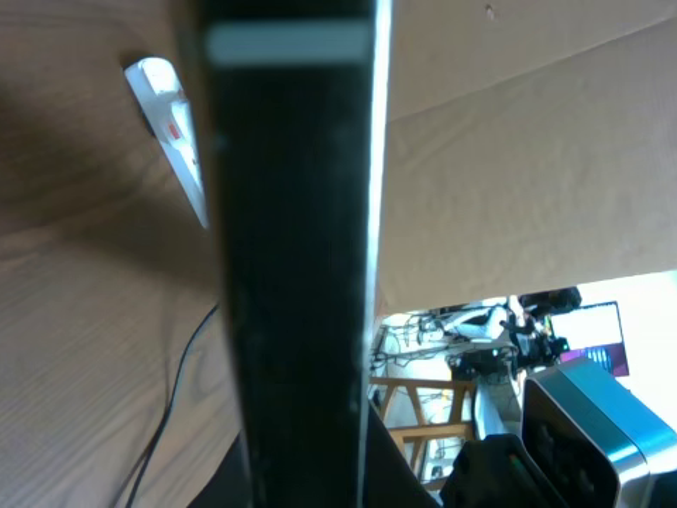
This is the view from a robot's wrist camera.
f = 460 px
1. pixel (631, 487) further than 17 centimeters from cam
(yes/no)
No
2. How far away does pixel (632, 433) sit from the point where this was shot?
About 12.9 centimeters
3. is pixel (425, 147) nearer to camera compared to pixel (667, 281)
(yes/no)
Yes
